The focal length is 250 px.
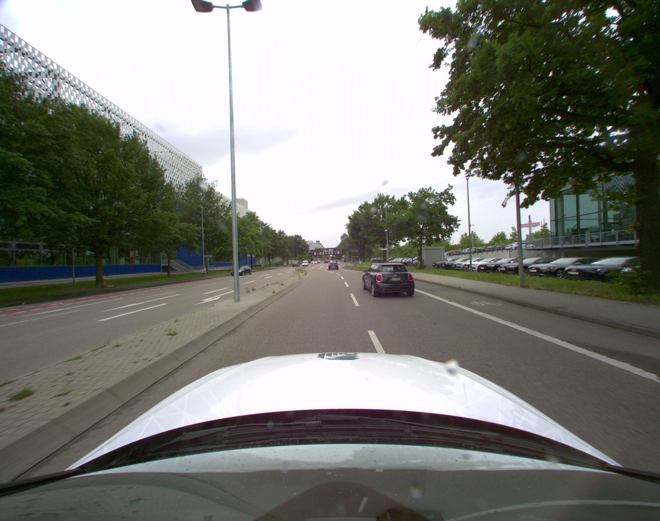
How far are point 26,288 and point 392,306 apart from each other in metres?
32.8

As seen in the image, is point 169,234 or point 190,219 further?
point 190,219

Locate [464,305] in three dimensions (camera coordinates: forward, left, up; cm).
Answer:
(791, -416, -146)

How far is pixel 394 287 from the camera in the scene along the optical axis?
9.28 metres

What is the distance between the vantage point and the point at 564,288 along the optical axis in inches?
363

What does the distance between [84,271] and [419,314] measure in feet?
162

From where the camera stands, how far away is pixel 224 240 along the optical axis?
4507 centimetres

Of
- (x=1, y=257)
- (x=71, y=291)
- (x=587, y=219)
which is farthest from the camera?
(x=587, y=219)

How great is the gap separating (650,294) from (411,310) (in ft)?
22.2

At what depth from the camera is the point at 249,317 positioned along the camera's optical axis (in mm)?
6547

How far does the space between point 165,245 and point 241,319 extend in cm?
3182

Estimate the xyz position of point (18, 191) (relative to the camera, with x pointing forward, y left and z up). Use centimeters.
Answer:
(1459, 1867, 393)

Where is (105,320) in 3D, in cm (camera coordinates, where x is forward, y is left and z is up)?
(745, 692, -183)

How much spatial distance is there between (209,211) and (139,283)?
2009 cm

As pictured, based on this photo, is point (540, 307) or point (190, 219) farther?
point (190, 219)

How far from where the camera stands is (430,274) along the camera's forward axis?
797 inches

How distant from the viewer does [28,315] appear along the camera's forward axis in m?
9.69

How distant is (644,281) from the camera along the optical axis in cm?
741

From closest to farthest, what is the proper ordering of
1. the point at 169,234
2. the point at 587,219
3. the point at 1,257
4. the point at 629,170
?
the point at 629,170 → the point at 169,234 → the point at 1,257 → the point at 587,219

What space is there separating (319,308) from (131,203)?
78.0 feet

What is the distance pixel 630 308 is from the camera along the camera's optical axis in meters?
6.24

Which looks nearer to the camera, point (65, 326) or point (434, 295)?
point (65, 326)

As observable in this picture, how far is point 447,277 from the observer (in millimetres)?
17280
